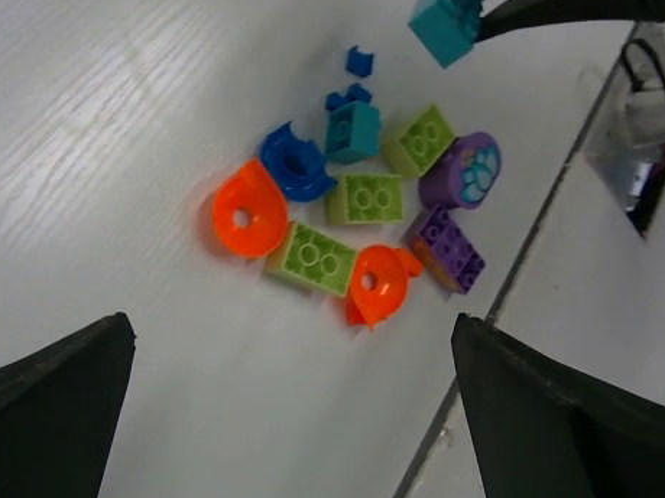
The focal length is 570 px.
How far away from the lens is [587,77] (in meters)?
0.54

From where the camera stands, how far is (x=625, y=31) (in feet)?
1.91

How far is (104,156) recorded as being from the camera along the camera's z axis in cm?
29.5

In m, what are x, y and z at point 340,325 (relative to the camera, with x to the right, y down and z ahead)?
(0.005, 0.050, 0.371)

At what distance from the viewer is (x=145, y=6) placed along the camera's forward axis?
12.29 inches

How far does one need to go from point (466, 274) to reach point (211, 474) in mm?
217

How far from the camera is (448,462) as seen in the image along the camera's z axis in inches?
16.07

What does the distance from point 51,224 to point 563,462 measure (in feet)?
0.87

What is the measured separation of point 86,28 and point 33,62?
0.03 m

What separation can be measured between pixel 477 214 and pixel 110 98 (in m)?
0.28

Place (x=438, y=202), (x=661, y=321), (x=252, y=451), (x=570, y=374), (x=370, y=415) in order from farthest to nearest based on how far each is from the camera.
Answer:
(x=661, y=321), (x=438, y=202), (x=370, y=415), (x=252, y=451), (x=570, y=374)

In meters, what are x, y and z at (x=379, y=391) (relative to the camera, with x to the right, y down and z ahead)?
(0.032, 0.097, 0.385)

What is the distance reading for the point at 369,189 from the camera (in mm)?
373

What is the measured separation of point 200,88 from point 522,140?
284 millimetres

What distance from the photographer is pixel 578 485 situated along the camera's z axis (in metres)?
0.08

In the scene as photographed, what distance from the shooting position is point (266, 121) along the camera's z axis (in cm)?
35.0

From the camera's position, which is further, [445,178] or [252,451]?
[445,178]

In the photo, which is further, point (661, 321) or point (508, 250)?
point (661, 321)

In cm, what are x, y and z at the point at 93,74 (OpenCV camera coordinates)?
(-12.6, -9.2, 29.5)

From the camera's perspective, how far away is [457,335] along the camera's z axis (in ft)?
0.49

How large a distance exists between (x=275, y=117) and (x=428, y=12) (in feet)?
0.36

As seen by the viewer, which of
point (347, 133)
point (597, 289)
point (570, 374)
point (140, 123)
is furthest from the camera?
point (597, 289)

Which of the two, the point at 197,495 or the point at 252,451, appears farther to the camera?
the point at 252,451
